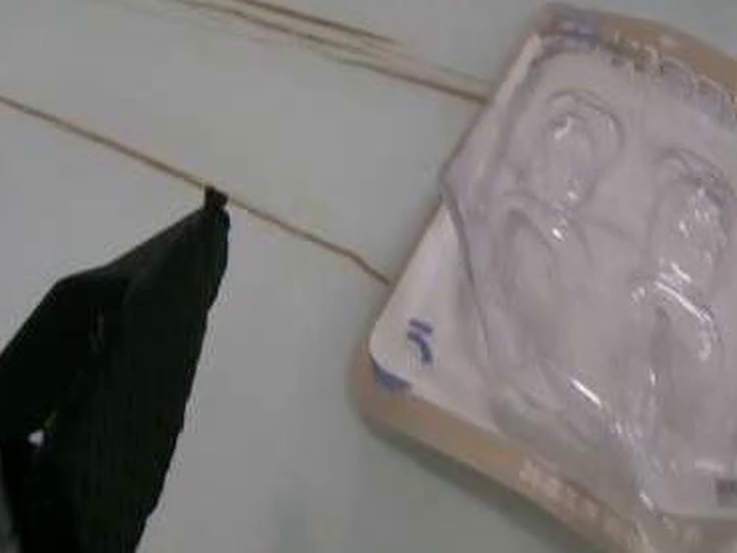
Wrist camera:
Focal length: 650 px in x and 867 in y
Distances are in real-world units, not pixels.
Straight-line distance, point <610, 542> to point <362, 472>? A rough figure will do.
5cm

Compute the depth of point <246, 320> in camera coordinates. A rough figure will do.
17cm

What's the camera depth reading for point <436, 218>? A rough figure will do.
19cm

